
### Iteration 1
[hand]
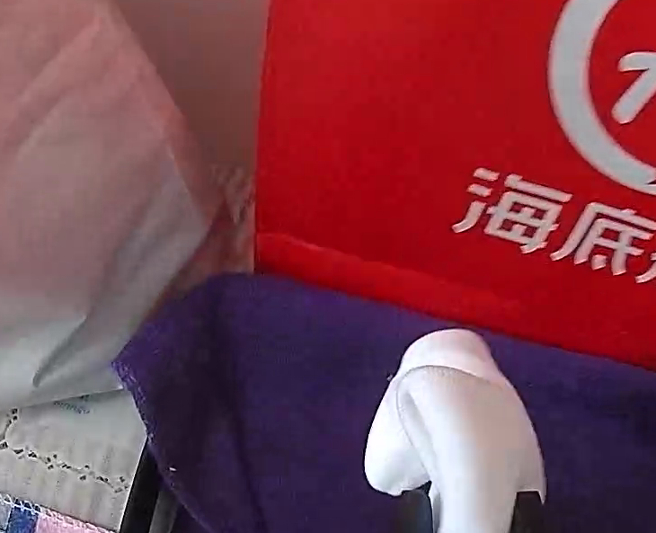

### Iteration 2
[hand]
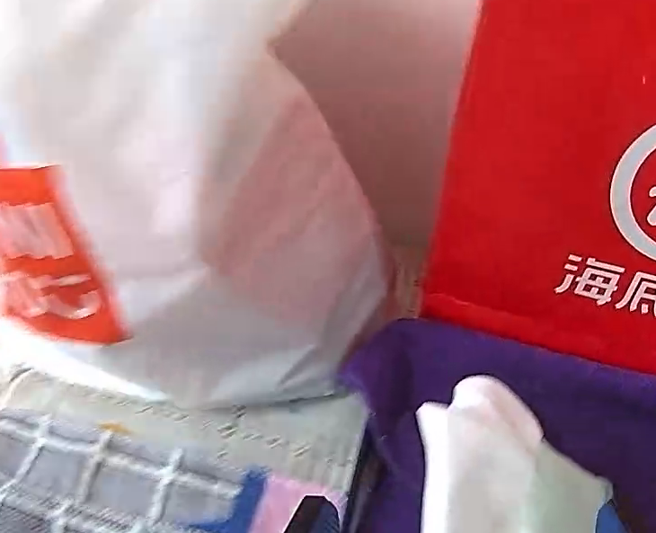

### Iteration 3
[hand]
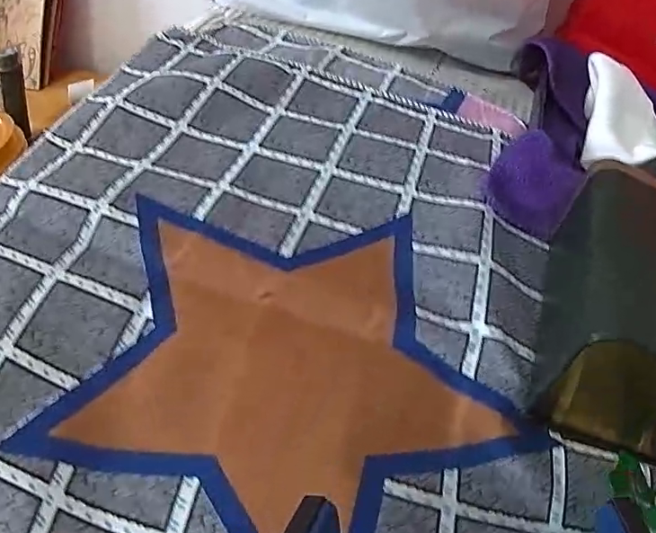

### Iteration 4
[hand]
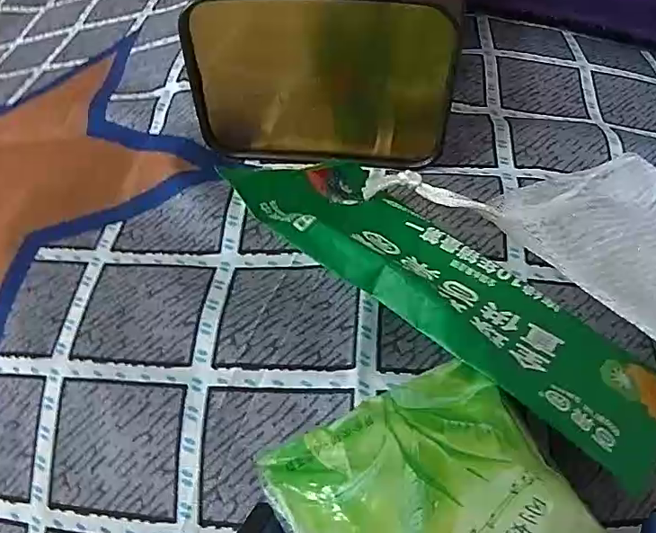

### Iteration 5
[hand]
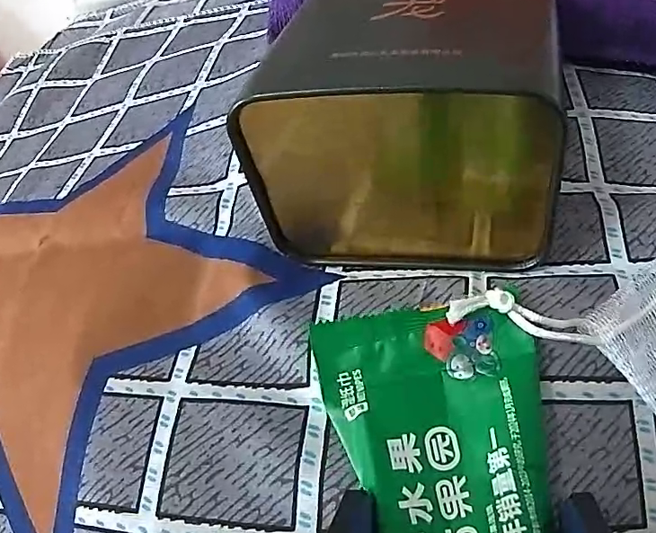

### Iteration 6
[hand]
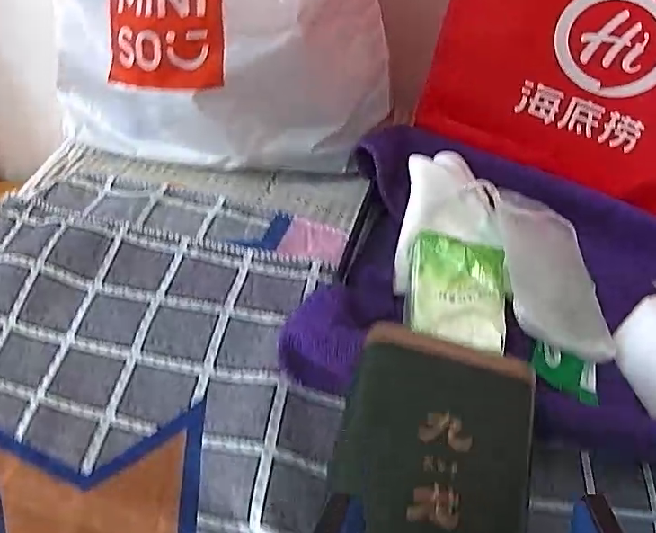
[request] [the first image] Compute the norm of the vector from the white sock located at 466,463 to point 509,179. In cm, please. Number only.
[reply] 9
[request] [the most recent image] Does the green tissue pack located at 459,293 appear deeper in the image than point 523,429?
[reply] Yes
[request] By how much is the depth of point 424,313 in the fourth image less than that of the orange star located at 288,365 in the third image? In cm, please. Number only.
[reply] 8
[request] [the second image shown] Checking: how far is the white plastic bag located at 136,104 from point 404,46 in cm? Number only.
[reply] 20
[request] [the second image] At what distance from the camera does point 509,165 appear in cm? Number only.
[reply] 23
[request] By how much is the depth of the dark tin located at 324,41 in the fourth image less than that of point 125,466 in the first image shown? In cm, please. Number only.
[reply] 4
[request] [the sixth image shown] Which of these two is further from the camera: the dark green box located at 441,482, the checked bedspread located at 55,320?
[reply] checked bedspread
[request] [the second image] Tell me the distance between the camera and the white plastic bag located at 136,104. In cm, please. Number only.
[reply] 16
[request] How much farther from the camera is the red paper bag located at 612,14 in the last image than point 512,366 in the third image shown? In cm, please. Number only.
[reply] 9
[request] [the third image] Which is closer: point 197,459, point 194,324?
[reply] point 197,459
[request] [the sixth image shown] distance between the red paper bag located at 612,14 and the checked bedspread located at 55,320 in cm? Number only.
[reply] 39
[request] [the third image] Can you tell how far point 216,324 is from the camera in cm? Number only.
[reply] 21
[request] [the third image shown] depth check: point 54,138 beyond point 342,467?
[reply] Yes
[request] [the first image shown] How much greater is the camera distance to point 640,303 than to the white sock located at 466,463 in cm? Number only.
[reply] 8
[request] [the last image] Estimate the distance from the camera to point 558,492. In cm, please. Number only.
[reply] 25
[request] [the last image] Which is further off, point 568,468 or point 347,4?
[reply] point 347,4
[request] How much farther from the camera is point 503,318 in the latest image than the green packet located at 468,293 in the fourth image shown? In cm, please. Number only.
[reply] 16
